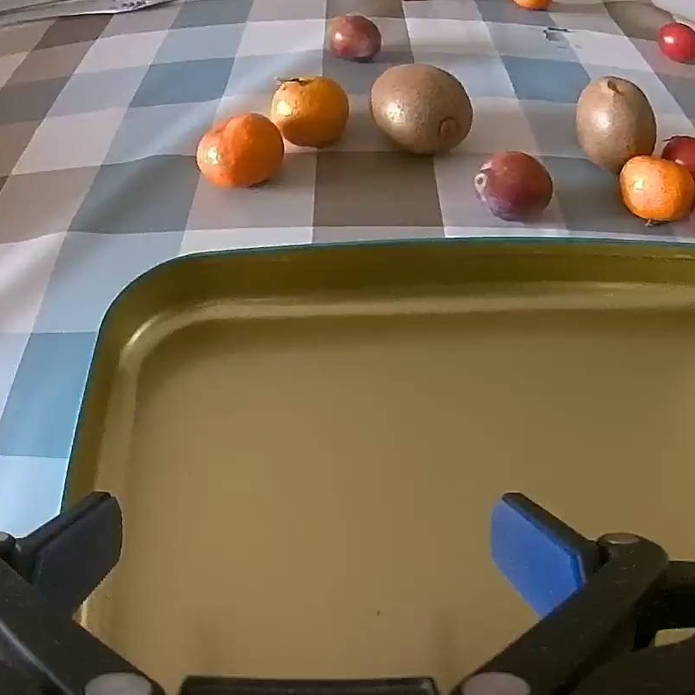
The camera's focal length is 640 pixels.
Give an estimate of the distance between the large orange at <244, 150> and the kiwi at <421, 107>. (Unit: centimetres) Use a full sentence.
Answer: The actual distance between the large orange at <244, 150> and the kiwi at <421, 107> is close to 9.3 cm.
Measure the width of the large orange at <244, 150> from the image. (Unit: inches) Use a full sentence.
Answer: For the large orange at <244, 150>, the width is 1.7 in.
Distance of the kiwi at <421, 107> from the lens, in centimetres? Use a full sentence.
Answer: The z-distance from the camera to the kiwi at <421, 107> is 30.7 cm.
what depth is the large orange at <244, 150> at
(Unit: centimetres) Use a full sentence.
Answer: The camera is separated from the large orange at <244, 150> by 30.4 cm.
